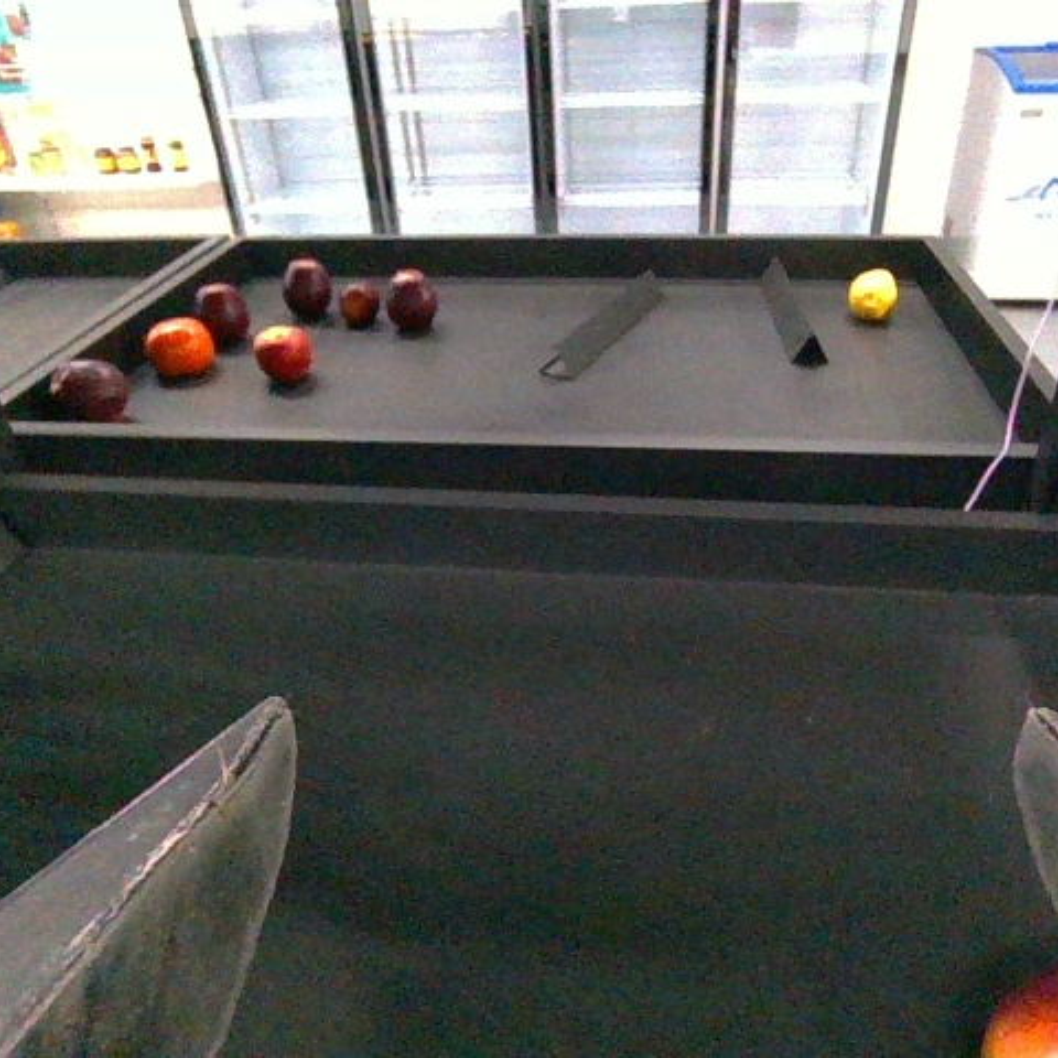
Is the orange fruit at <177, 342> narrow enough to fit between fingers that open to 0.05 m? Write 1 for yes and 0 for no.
0
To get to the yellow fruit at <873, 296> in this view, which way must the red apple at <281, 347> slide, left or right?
right
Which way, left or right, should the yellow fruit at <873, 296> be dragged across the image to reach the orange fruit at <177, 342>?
left
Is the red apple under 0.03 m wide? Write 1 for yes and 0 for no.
0
